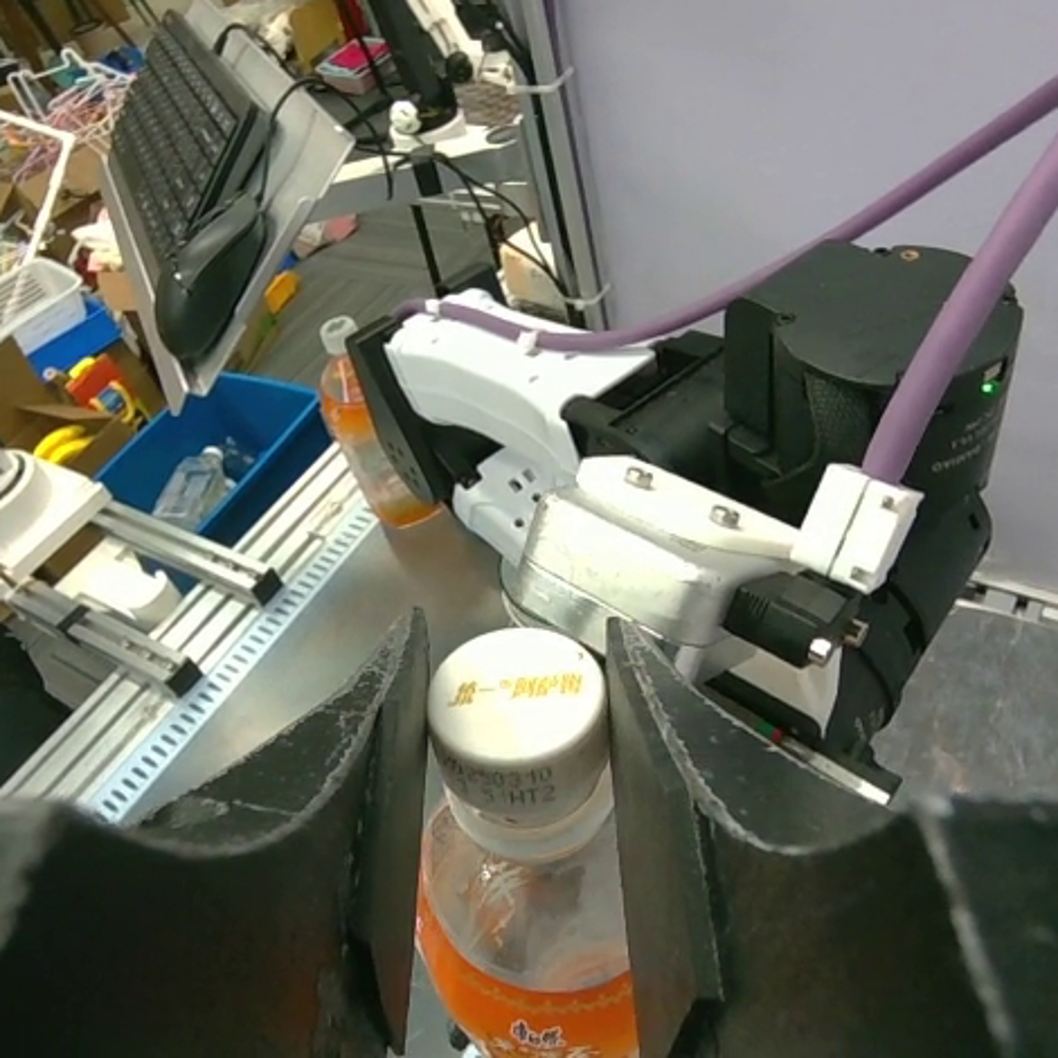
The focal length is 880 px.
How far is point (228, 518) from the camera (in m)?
1.46
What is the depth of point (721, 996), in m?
0.07
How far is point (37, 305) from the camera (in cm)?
231.0
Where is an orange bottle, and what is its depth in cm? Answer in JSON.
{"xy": [341, 404], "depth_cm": 74.1}
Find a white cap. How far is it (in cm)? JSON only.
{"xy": [516, 698], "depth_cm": 13.6}
